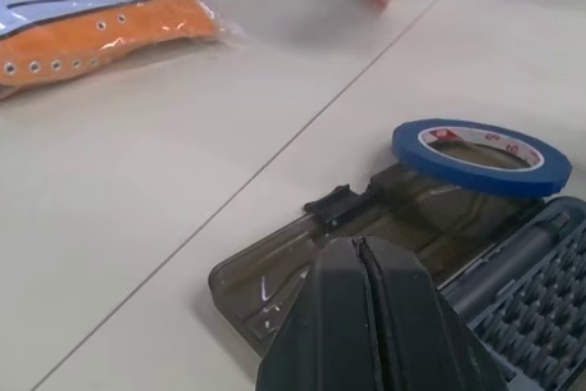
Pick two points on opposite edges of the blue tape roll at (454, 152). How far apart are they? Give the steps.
Real span ≈ 10.3 cm
Edge pixels: (393, 140), (568, 175)
Span in the image = √((568 - 393)² + (175 - 140)²) = 178 px
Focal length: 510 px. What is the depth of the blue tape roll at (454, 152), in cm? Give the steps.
Depth = focal length · real span / span in the image = 510 · 10.3 / 178 = 29.5 cm
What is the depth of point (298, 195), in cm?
31.9
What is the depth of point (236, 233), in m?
0.295
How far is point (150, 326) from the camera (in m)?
0.248
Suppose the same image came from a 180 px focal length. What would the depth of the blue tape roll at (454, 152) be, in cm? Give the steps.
Depth = focal length · real span / span in the image = 180 · 10.3 / 178 = 10.4 cm
